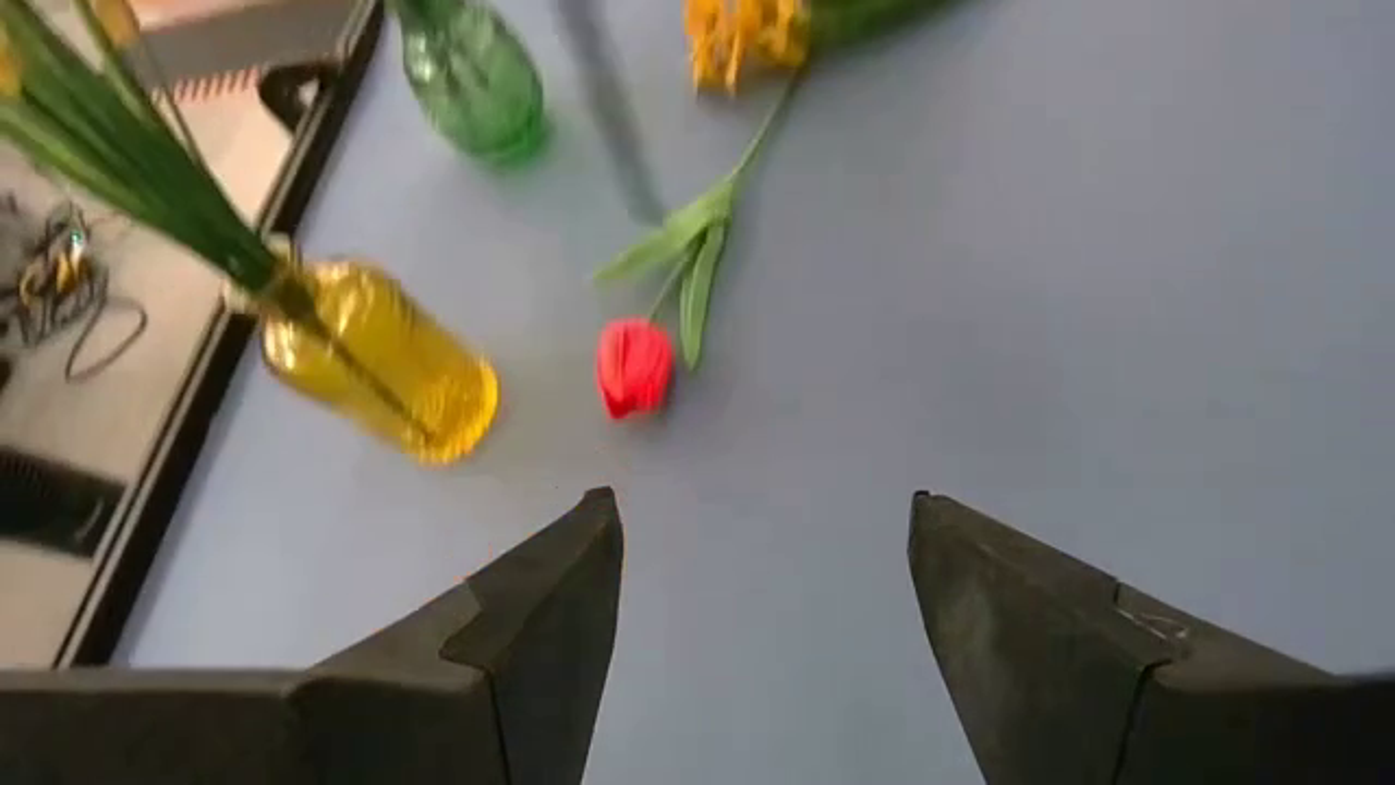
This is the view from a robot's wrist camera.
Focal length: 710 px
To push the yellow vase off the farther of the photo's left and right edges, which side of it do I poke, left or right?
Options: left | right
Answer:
left
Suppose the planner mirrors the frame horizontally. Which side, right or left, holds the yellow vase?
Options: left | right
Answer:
right
